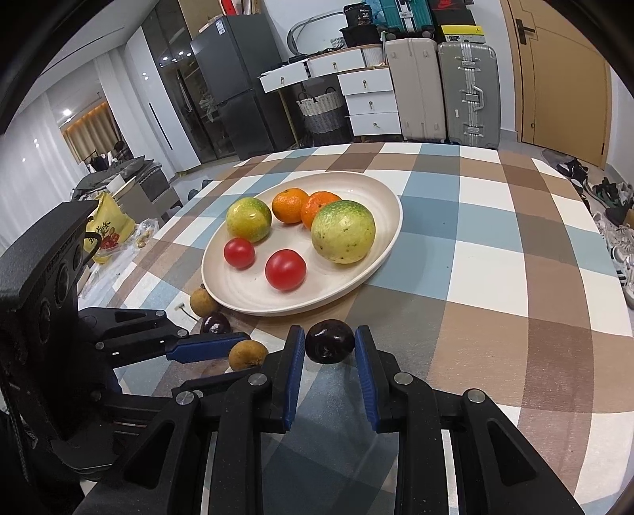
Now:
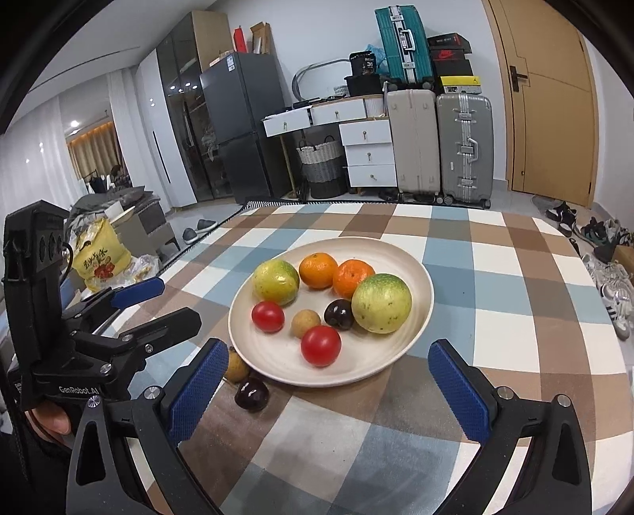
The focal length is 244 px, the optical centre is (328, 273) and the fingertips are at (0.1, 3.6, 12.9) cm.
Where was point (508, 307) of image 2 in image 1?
[496, 241]
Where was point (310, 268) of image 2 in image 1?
[281, 203]
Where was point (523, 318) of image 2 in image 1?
[512, 254]
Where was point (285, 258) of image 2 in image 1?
[260, 197]
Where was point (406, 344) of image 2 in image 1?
[364, 270]
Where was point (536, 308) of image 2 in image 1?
[528, 245]
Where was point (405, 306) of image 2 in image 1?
[364, 232]
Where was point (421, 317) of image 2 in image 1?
[385, 245]
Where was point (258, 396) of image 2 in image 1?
[219, 330]
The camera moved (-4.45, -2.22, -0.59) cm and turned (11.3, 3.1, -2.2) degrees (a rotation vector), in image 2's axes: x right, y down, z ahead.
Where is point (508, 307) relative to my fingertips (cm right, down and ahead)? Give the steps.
Match in image 1: (496, 241)
Lens distortion: too large to triangulate
Depth by eye: about 20.7 cm
Right of the camera: about 19.4 cm
Down from the camera: about 3.6 cm
From the fingertips = (right, down, depth) - fingertips = (19.4, 3.6, 20.7) - (0.1, 3.6, 12.9) = (19.3, 0.0, 7.8) cm
Between the fingers? no
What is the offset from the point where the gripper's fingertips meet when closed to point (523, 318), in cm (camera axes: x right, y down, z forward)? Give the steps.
Match in image 1: (512, 254)
Lens distortion: too large to triangulate
Depth by eye: about 19.0 cm
Right of the camera: about 20.4 cm
Down from the camera: about 4.7 cm
From the fingertips = (right, down, depth) - fingertips = (20.4, 4.7, 19.0) - (0.1, 3.6, 12.9) = (20.3, 1.1, 6.1) cm
Between the fingers? no
